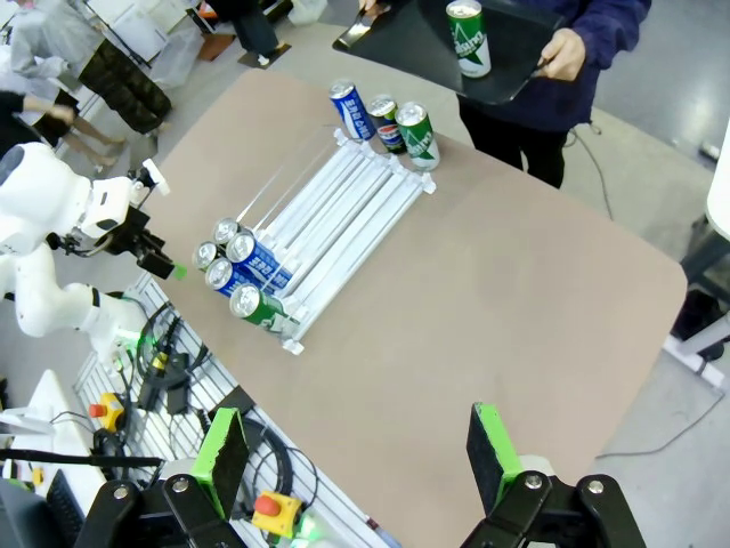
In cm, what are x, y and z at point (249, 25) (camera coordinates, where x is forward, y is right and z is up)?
(221.7, -74.5, 164.9)

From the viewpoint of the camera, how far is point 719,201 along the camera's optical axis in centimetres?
53.8

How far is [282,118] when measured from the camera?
3.011 ft

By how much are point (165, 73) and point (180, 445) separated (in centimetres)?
305.6

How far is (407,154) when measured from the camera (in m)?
0.750

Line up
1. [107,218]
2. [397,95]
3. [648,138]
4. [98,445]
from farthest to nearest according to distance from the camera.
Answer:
[397,95] → [648,138] → [98,445] → [107,218]

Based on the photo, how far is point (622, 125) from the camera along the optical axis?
61.45 inches

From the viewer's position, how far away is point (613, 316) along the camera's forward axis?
1.789 feet

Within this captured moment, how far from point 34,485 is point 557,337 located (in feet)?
4.857

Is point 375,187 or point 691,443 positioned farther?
point 691,443

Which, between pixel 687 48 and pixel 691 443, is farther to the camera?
pixel 687 48

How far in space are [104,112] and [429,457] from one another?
4295 millimetres

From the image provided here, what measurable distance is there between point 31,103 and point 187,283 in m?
2.242

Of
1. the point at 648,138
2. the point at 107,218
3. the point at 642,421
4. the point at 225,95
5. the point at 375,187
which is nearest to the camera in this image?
the point at 107,218

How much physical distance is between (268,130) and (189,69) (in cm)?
276.8

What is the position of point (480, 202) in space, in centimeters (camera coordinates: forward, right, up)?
(67.7, 19.3, 14.0)

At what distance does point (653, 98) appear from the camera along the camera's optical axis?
1559mm

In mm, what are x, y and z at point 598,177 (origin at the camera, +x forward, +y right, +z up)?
(1522, 974, 452)

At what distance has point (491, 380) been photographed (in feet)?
1.893

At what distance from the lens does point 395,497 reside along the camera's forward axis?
0.560 meters

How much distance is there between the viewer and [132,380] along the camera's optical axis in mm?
952

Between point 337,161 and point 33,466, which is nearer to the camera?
point 337,161

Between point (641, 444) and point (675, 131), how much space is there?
140.0 cm
